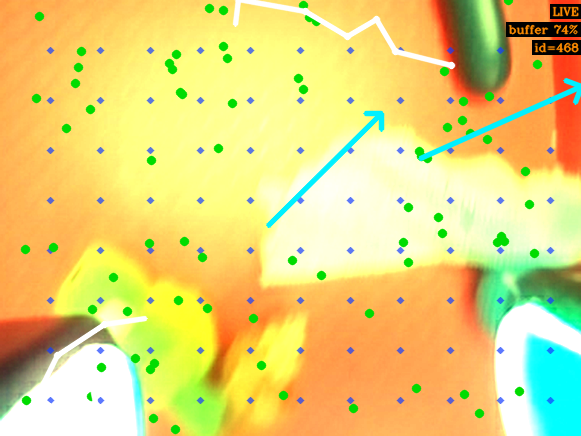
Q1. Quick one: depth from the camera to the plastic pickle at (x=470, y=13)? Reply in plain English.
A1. The distance between the camera and the plastic pickle at (x=470, y=13) comes out to 20.7cm.

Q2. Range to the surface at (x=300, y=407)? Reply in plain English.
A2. Along the camera's viewing axis, the surface at (x=300, y=407) is 21.9cm out.

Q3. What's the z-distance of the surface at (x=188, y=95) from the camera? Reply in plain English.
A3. In this image, the depth of the surface at (x=188, y=95) is roughly 21.6cm.

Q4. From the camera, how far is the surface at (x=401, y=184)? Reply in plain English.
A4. The range from the camera to the surface at (x=401, y=184) is 19.6cm.

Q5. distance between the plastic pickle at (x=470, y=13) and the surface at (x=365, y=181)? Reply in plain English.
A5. The direct distance between the plastic pickle at (x=470, y=13) and the surface at (x=365, y=181) works out to 8.8cm.

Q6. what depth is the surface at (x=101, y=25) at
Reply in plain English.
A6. The distance between the lens and the surface at (x=101, y=25) is 21.4cm.

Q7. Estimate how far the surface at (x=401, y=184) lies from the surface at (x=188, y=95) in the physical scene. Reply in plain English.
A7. The 3D distance between the surface at (x=188, y=95) and the surface at (x=401, y=184) comes to 9.8cm.

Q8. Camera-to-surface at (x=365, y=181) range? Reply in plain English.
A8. In camera coordinates, the surface at (x=365, y=181) has a depth of 20.0cm.

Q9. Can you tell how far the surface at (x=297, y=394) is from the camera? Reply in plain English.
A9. The depth of the surface at (x=297, y=394) is 21.9cm.

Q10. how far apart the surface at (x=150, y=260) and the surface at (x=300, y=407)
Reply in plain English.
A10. A string stretched from the surface at (x=150, y=260) to the surface at (x=300, y=407) would measure 8.8cm.

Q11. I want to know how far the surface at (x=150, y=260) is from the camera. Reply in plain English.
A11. From the viewpoint of this photo, the surface at (x=150, y=260) is 21.5cm away.

